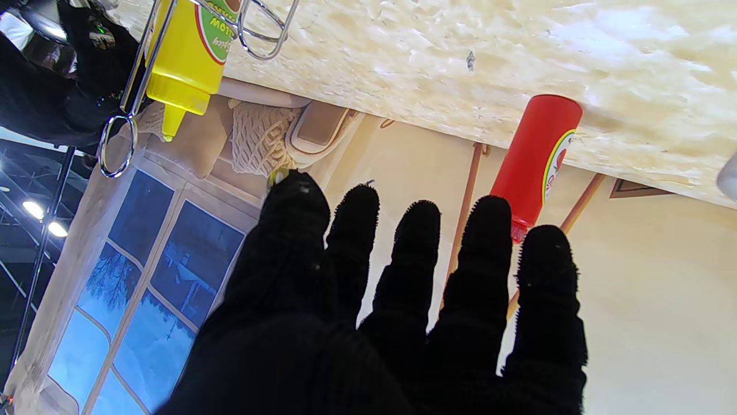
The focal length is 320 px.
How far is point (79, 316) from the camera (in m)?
0.748
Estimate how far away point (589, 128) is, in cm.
29.8
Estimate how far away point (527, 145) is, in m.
0.282
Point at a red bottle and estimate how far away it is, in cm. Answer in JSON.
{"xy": [535, 156], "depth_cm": 27.7}
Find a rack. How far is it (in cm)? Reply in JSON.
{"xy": [123, 123], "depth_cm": 20.5}
